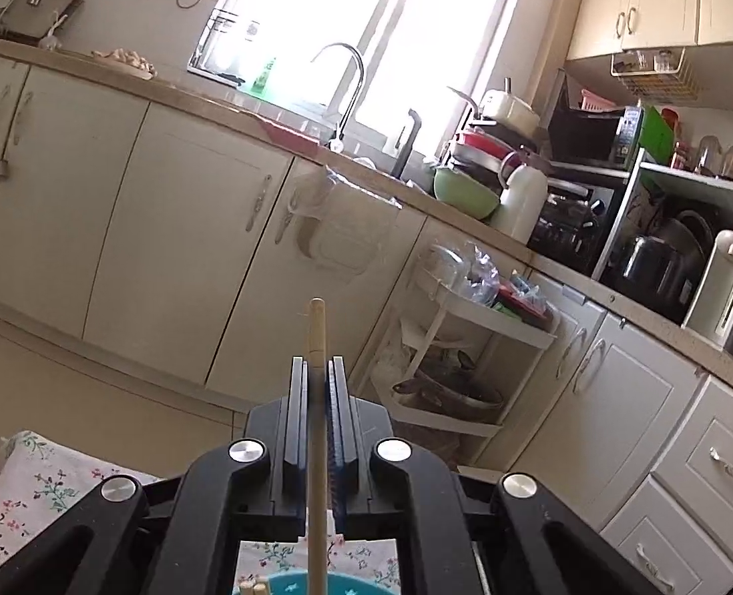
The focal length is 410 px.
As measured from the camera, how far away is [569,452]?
0.824m

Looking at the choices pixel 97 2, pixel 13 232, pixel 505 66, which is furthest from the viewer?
pixel 505 66

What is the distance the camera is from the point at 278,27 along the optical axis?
126.0 cm

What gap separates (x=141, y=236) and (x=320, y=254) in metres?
0.438

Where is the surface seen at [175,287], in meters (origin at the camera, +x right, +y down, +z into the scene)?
(-0.467, -0.019, 0.935)

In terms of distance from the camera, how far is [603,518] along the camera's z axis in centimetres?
66.4

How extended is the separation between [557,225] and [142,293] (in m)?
1.296

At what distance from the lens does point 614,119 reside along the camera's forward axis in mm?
1204

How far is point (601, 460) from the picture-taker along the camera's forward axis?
0.737 m

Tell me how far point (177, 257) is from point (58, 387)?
1.553ft

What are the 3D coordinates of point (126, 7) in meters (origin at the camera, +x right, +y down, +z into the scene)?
(-0.830, -1.041, 1.010)

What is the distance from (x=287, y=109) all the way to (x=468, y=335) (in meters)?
1.013

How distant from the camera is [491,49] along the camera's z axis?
1488 mm

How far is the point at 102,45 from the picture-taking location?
3.403 ft

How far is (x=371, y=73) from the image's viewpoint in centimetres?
142.8

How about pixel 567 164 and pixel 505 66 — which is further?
pixel 505 66

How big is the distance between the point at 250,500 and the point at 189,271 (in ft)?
3.143

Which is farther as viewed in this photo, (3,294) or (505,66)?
(505,66)

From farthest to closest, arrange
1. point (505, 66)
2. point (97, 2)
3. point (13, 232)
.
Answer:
point (505, 66), point (97, 2), point (13, 232)

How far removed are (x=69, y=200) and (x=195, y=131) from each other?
364 millimetres

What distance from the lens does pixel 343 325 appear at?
1.077 metres

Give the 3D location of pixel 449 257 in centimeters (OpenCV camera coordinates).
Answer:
(18.6, -8.7, 90.0)

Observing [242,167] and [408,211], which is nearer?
[242,167]
